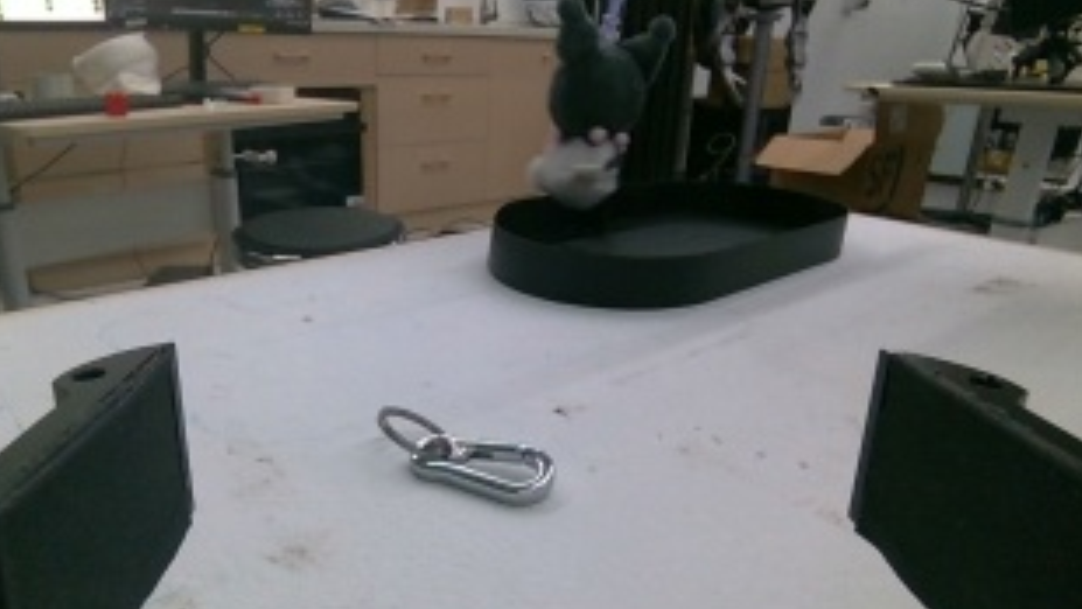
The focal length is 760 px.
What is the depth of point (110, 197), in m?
1.95
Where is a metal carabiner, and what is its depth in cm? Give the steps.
Location: (509, 474)
Opposite edges: (390, 437), (551, 485)
Apparent size = sqrt((551 - 390)**2 + (485 - 437)**2) = 168 px
Physical size ~ 5.9 cm
Distance from the camera = focal length * physical size / apparent size = 760 * 5.9 / 168 = 26.7 cm
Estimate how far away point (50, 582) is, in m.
0.06
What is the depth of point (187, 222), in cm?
210.6
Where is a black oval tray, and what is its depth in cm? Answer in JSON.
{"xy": [611, 260], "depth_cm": 40.7}
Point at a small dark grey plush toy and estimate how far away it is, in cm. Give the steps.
Location: (607, 68)
Opposite edges: (567, 206), (610, 40)
Apparent size = sqrt((610 - 567)**2 + (206 - 40)**2) = 171 px
Physical size ~ 10.9 cm
Distance from the camera = focal length * physical size / apparent size = 760 * 10.9 / 171 = 48.4 cm
